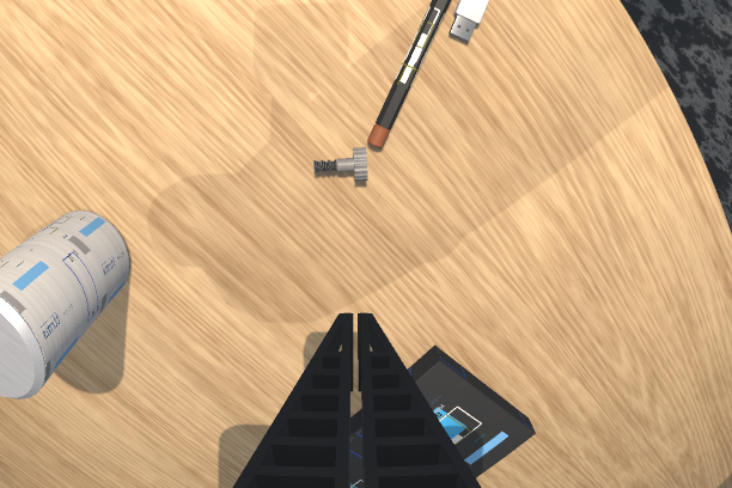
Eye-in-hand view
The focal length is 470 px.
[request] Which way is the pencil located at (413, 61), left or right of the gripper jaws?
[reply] right
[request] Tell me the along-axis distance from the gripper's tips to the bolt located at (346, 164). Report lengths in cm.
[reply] 16 cm
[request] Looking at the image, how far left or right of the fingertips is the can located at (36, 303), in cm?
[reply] left: 15 cm
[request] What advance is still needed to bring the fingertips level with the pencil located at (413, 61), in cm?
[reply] 16 cm
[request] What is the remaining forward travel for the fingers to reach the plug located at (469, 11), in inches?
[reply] 7 in
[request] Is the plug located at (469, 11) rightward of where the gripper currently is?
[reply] yes
